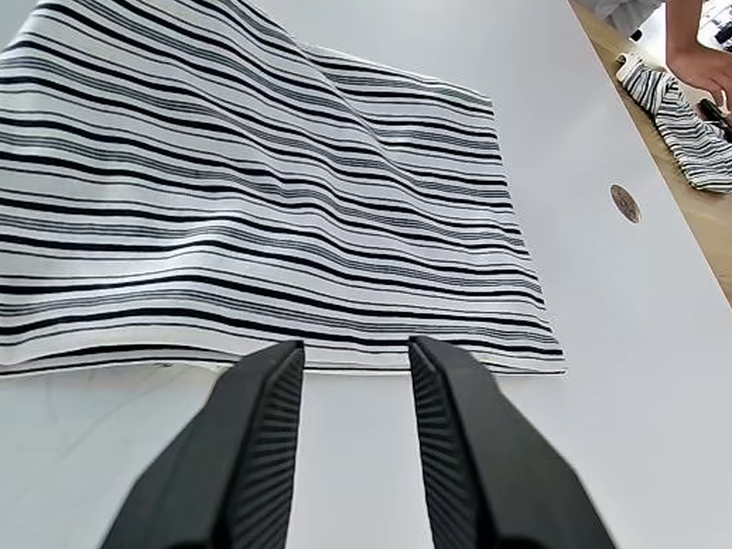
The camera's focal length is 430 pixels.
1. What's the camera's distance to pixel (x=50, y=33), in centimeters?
Roughly 18.6cm.
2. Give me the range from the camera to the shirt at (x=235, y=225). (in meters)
Roughly 0.188m.
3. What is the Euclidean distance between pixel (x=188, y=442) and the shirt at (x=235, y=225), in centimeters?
Roughly 13.6cm.
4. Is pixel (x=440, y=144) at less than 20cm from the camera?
Nope.
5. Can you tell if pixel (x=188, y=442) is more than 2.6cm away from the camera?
Yep.
